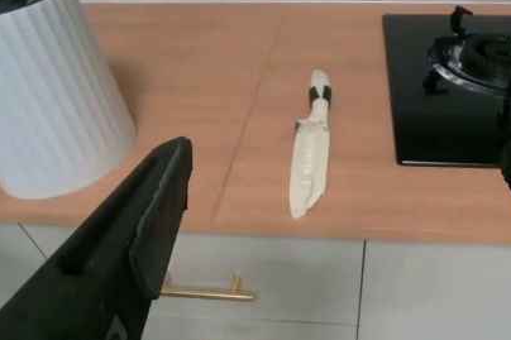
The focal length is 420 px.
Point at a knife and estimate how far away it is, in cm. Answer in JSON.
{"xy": [310, 161], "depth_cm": 47.5}
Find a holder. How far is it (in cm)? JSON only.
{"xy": [25, 78], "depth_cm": 36.7}
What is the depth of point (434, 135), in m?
0.518
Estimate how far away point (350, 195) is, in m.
0.454
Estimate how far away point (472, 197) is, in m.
0.449
